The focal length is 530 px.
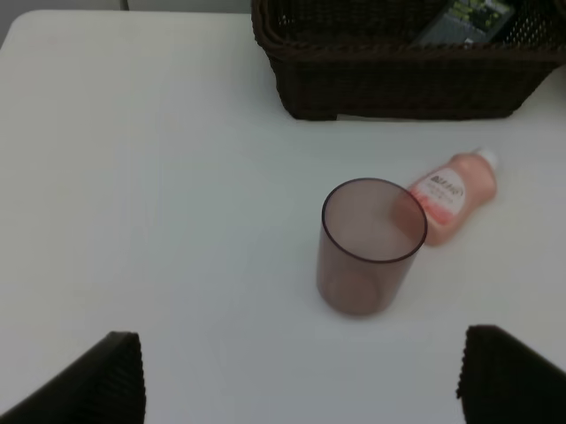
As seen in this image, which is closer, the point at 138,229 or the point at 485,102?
the point at 138,229

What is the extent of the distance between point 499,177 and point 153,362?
1.113 ft

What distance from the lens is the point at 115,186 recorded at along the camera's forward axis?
0.471 metres

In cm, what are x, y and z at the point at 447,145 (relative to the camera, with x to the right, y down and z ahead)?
(15.4, -6.7, 51.9)

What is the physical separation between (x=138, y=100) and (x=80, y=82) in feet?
0.221

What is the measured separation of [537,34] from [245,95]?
290 millimetres

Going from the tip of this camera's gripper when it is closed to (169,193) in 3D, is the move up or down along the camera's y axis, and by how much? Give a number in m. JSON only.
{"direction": "up", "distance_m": 0.049}

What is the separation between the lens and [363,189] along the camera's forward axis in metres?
0.359

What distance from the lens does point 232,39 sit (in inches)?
24.15

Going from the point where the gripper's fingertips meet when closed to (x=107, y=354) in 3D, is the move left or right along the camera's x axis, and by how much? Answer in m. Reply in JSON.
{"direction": "left", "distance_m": 0.038}

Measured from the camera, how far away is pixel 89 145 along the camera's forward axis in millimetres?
500

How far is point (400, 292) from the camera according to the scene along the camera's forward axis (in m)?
0.416

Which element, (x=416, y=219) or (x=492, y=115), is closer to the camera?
(x=416, y=219)

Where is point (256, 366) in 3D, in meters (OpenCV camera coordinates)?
(-0.022, 0.106, 0.377)

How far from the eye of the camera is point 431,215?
1.393 feet

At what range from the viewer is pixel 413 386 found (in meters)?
0.372

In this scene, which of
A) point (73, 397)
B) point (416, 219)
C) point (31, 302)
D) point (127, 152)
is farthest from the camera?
point (127, 152)

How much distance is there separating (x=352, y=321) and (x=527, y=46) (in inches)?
10.91

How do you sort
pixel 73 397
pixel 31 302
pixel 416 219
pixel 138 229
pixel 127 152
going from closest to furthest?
pixel 73 397, pixel 416 219, pixel 31 302, pixel 138 229, pixel 127 152

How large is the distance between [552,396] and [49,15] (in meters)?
0.678

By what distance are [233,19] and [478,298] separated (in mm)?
425

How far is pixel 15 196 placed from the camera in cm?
45.9

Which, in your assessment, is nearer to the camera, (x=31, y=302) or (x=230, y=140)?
(x=31, y=302)

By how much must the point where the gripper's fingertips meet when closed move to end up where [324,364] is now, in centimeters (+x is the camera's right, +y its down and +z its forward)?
(2.2, 7.5, 25.6)

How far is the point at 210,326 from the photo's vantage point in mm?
394

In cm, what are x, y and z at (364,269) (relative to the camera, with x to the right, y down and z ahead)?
(4.7, 3.4, 32.9)

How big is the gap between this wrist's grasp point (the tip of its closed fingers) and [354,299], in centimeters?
25.2
